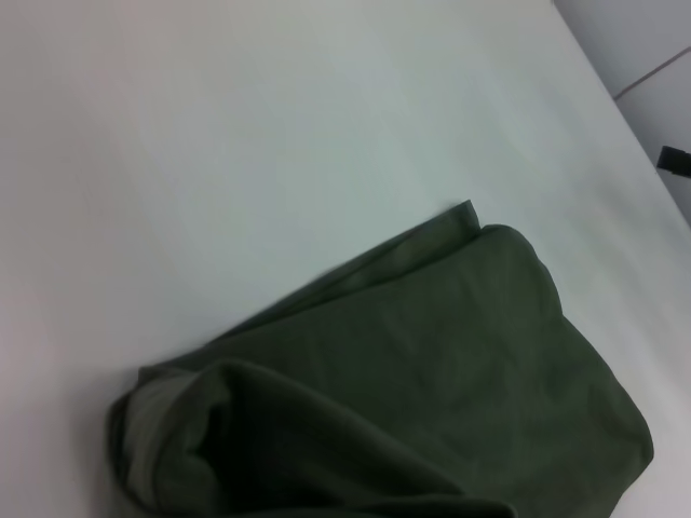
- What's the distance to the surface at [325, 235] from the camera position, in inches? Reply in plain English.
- The surface at [325, 235] lies at roughly 16.0 in from the camera.
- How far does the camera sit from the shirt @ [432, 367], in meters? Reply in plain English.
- The shirt @ [432, 367] appears at a camera distance of 0.390 m.
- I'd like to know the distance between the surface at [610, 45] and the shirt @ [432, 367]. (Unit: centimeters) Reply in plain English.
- The surface at [610, 45] and the shirt @ [432, 367] sit about 66.3 cm from each other.
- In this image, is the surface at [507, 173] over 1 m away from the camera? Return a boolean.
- false
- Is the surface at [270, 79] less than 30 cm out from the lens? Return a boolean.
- false
